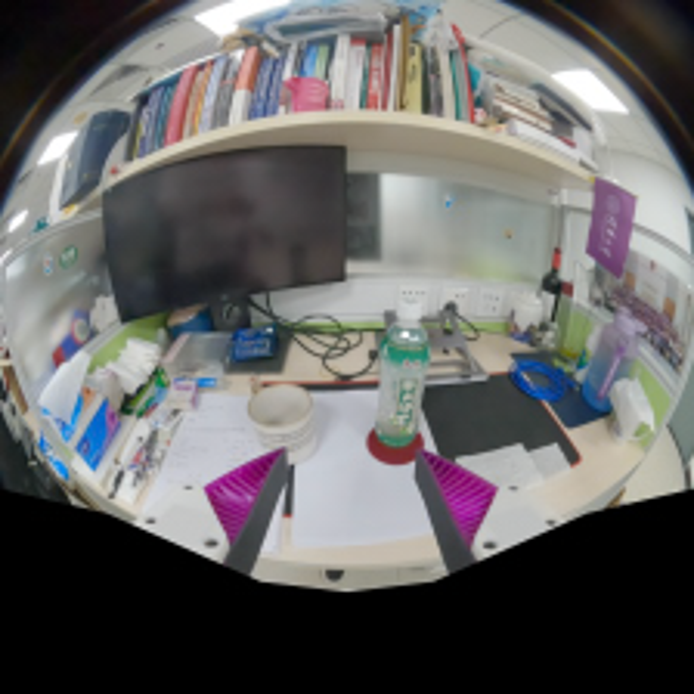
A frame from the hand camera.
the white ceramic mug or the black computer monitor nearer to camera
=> The white ceramic mug.
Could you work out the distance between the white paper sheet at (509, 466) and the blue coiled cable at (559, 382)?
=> 29.9 centimeters.
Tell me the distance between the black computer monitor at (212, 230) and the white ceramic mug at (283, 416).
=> 38.8 centimeters.
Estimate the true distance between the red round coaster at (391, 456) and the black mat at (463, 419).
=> 15.1 centimeters.
